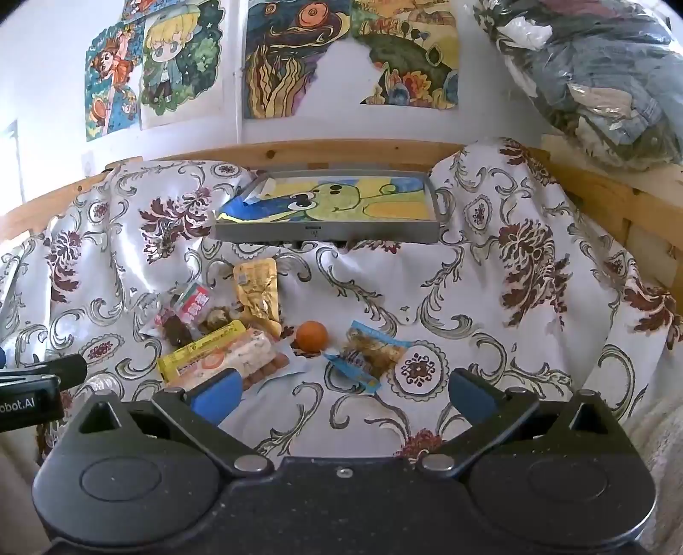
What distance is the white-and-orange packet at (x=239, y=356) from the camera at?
27.4cm.

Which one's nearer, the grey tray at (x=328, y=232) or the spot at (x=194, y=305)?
The spot at (x=194, y=305).

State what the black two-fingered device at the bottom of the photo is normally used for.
It is normally used for gripping and picking up objects.

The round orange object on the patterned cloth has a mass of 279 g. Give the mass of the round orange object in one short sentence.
The round orange object has a mass of 279 g.

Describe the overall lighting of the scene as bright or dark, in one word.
Bright

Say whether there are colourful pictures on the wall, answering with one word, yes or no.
Yes

